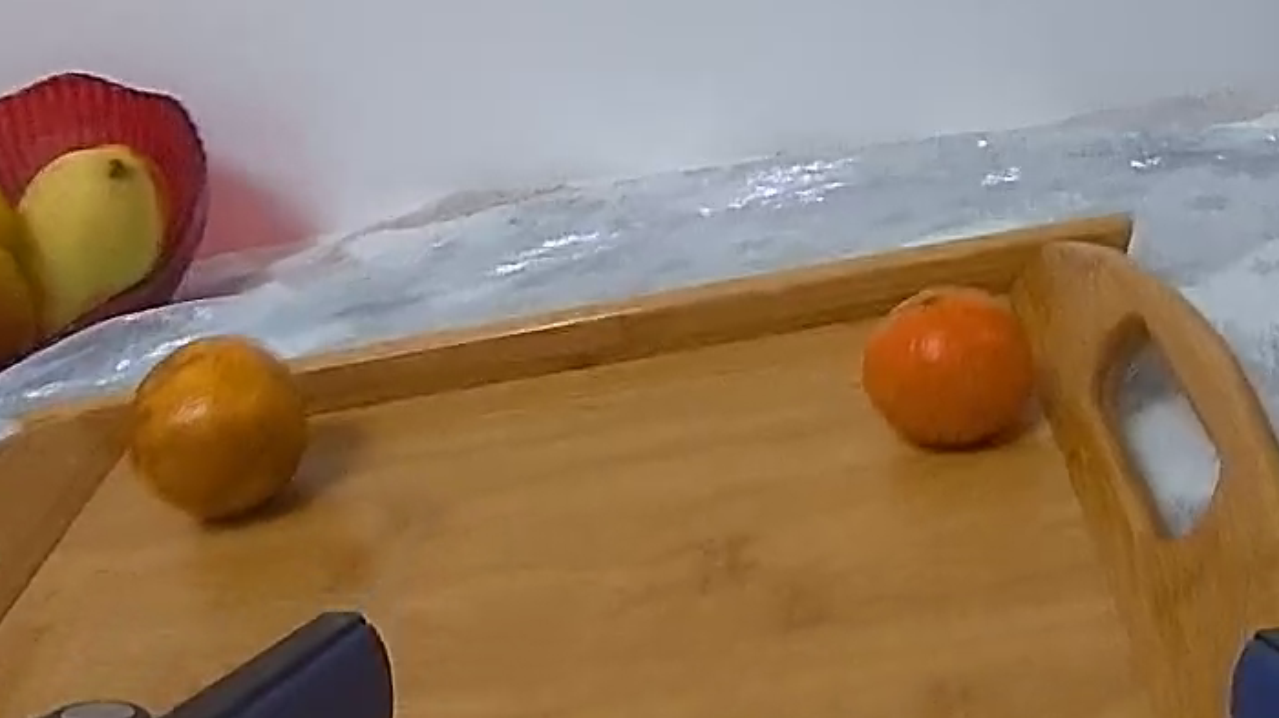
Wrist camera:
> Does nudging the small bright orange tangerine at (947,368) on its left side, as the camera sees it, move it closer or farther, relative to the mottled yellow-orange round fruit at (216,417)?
Farther
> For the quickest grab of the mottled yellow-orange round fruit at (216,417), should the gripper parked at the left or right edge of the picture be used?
Left
